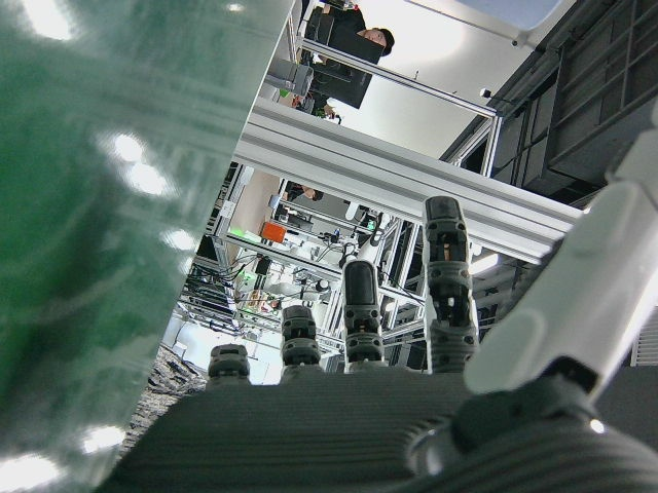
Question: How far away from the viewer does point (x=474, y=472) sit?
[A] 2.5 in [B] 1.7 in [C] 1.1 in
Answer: [A] 2.5 in

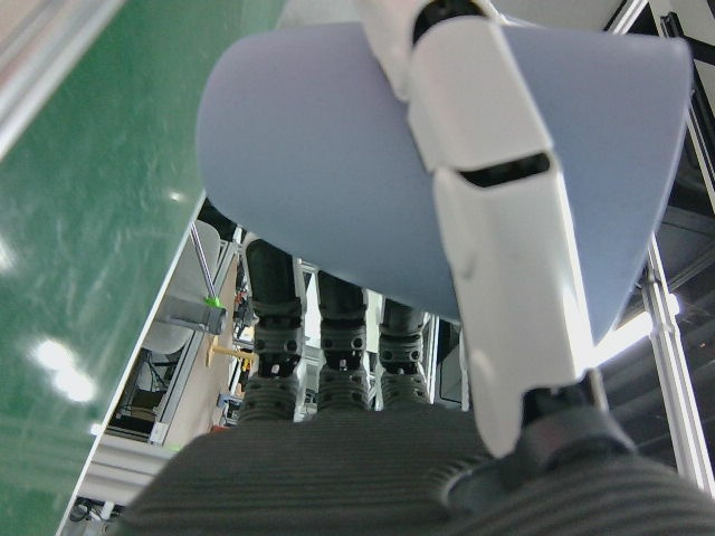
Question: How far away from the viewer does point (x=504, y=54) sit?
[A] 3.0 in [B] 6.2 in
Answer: [A] 3.0 in

